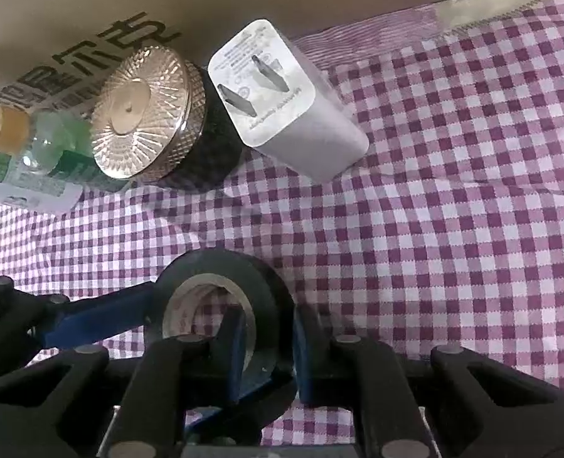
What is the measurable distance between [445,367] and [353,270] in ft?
0.314

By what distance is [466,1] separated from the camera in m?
0.164

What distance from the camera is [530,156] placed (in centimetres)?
14.8

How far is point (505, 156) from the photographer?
153mm

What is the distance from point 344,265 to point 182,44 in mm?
127

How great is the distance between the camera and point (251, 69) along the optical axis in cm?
15.4

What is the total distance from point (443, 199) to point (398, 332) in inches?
2.00

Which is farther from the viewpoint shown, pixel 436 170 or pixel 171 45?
pixel 171 45

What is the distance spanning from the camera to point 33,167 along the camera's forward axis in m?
0.215

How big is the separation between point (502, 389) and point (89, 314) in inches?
6.34

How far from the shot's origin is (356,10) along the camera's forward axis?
0.182 meters

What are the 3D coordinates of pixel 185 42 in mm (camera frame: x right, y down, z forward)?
(-45, -88, 206)

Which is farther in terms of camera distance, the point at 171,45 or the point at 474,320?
the point at 171,45

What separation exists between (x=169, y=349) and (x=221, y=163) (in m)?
0.128

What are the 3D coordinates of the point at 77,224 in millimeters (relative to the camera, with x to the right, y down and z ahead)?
(-125, -1, 268)

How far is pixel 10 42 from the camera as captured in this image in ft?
0.616

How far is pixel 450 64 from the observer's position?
167mm

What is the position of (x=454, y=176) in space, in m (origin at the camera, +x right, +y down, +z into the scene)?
(0.063, -0.019, 0.162)

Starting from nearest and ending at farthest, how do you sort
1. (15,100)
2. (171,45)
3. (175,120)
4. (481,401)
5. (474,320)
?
(481,401) → (474,320) → (175,120) → (171,45) → (15,100)

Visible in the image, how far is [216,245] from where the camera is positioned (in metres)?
0.212

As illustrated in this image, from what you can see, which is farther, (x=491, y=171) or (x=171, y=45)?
(x=171, y=45)

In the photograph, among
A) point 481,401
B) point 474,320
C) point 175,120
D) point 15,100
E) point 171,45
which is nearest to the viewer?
point 481,401

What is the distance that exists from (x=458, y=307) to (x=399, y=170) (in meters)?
0.056
